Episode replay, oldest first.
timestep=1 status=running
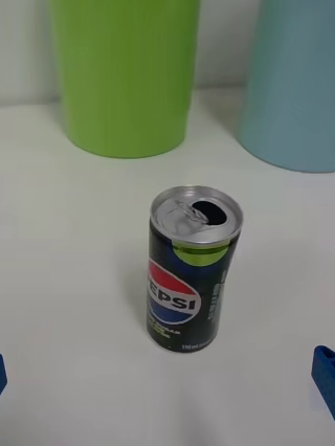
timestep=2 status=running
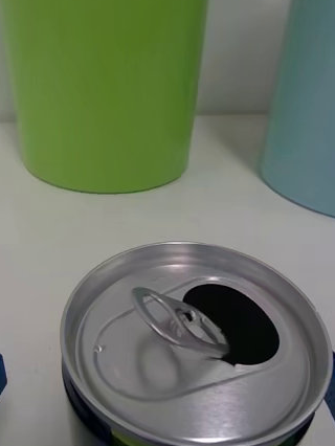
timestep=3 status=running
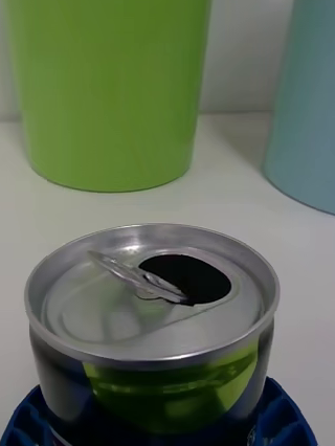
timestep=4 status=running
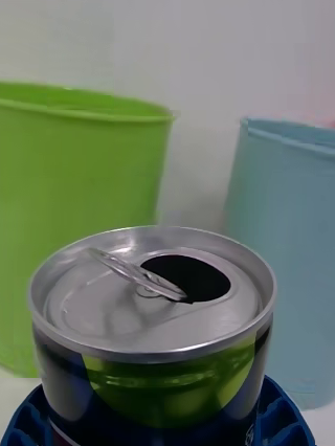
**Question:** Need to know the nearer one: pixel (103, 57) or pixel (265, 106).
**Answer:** pixel (103, 57)

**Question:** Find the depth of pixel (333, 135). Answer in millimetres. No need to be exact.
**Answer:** 413

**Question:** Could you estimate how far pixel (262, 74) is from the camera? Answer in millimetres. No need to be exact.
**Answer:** 496

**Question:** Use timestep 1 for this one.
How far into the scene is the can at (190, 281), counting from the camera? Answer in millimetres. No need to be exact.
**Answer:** 228

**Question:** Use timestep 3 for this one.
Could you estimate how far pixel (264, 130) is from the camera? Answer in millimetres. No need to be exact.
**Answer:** 470

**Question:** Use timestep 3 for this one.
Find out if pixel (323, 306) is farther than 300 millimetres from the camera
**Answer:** Nope.

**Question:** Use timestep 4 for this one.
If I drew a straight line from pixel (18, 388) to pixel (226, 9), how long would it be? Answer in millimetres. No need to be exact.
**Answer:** 426

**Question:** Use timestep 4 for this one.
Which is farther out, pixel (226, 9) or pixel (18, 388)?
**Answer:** pixel (226, 9)

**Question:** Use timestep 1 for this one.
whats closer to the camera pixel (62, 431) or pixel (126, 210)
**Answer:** pixel (62, 431)

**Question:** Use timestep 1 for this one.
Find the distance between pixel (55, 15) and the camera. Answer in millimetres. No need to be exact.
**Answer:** 403

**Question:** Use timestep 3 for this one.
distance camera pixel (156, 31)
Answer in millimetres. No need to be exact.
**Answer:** 274

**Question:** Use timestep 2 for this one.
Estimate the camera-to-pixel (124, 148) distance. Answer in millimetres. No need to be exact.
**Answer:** 310

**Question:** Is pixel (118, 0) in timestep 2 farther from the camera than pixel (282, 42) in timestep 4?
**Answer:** Nope.

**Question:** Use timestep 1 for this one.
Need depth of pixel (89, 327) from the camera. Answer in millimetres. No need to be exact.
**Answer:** 281

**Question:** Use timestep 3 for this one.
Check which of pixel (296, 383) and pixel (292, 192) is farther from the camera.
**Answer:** pixel (292, 192)

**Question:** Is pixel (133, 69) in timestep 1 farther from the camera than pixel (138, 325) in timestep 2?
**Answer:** Yep.

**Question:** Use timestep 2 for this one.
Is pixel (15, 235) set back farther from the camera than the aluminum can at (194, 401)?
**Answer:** Yep.

